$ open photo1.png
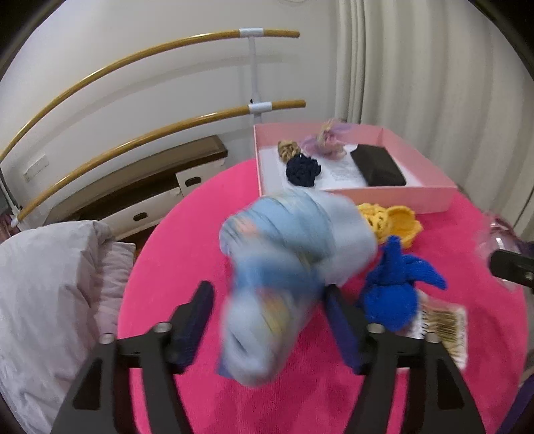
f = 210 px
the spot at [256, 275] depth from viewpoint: 89mm
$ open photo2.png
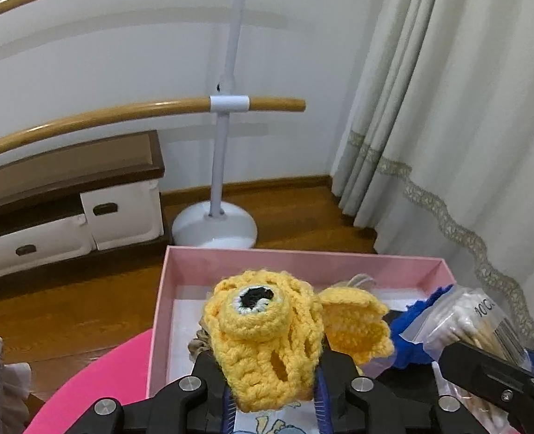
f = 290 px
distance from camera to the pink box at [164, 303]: 248mm
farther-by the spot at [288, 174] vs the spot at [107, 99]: 689mm
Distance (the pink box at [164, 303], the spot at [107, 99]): 1049mm
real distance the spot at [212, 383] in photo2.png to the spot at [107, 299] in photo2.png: 1188mm
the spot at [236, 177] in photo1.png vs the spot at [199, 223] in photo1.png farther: The spot at [236, 177] in photo1.png
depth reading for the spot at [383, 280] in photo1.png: 136mm
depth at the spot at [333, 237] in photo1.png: 105mm
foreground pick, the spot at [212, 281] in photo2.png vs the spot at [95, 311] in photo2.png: The spot at [212, 281] in photo2.png
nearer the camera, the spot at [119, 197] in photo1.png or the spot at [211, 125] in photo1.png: The spot at [119, 197] in photo1.png
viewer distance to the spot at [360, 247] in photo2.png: 1428mm
